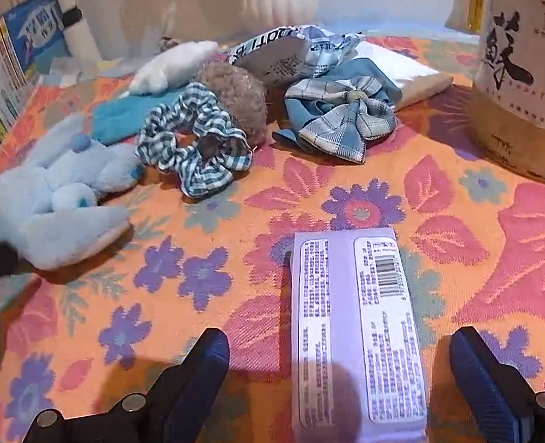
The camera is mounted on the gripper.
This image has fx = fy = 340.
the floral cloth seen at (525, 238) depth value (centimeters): 12
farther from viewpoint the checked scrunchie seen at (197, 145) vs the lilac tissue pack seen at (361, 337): checked scrunchie
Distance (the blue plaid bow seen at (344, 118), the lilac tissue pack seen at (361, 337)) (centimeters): 13
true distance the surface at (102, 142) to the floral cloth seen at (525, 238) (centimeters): 31
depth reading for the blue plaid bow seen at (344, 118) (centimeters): 19
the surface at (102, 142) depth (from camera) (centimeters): 26
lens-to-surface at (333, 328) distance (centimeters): 10
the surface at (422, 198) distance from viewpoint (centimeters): 15
